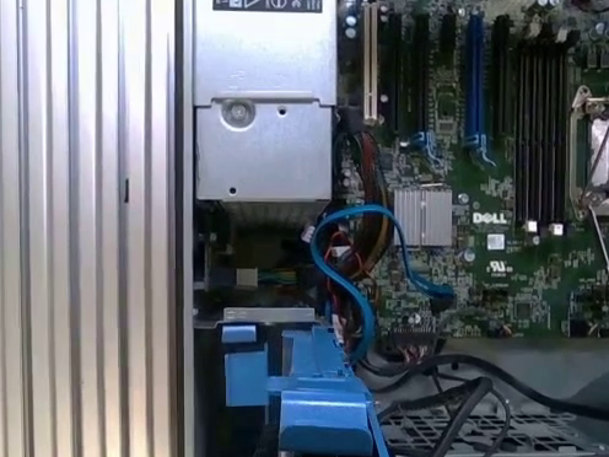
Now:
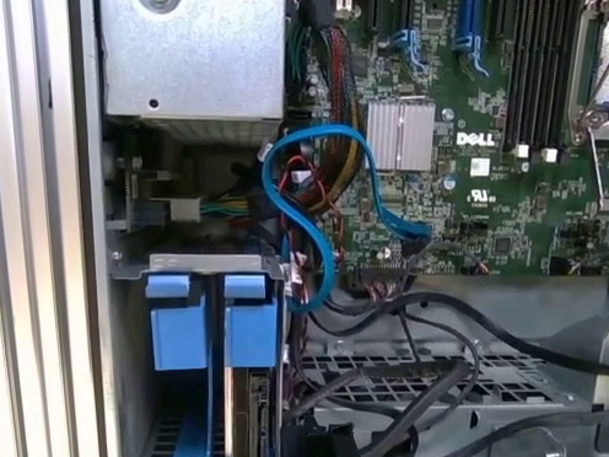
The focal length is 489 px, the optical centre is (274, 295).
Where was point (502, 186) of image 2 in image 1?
[517, 257]
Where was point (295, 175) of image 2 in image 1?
[334, 250]
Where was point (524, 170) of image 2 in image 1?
[536, 243]
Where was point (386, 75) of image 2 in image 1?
[408, 168]
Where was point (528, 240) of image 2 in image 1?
[547, 305]
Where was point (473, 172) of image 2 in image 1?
[490, 246]
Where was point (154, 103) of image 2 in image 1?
[233, 190]
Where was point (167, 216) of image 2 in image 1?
[234, 281]
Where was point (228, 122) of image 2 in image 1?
[288, 203]
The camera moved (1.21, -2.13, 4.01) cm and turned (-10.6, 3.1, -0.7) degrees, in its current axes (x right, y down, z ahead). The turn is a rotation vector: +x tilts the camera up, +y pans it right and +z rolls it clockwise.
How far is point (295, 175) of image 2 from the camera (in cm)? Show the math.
Same point in image 1: (334, 250)
Lens distortion: small
Corrected for the turn = (334, 250) rotated by (10.6, -3.1, 0.7) degrees = (310, 157)
Shift in y = 157 - 175 = -18 px
Pixels from centre = 157 - 295 = -138 px
Depth = (focal length * move down - pixels from centre * move ahead) / shift = (489 * (-2.13) - (-138) * 4.01) / (-18) = (-1041.57 - (-553.38)) / (-18) = -488.19 / (-18) = 27.1 cm
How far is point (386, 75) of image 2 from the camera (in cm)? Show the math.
Same point in image 1: (408, 168)
Lens distortion: small
Corrected for the turn = (408, 168) rotated by (10.6, -3.1, 0.7) degrees = (390, 70)
Shift in y = 70 - 75 = -5 px, too small to triangulate
Estimated depth ≈ 30.7 cm
